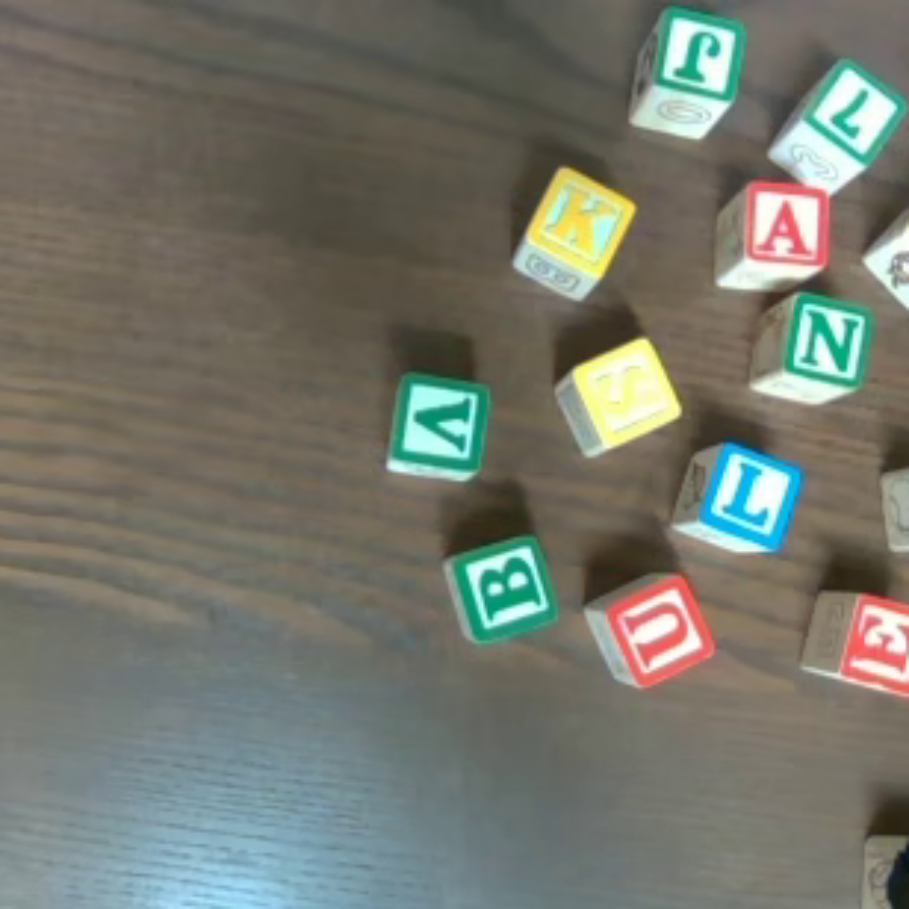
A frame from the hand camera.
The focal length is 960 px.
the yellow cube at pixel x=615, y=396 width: 1.5 inches
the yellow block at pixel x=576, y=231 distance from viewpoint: 12.9 inches
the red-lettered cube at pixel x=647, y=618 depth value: 12.8 inches
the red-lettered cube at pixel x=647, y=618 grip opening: 1.4 inches
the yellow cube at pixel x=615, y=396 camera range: 12.9 inches
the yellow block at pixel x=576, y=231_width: 1.2 inches
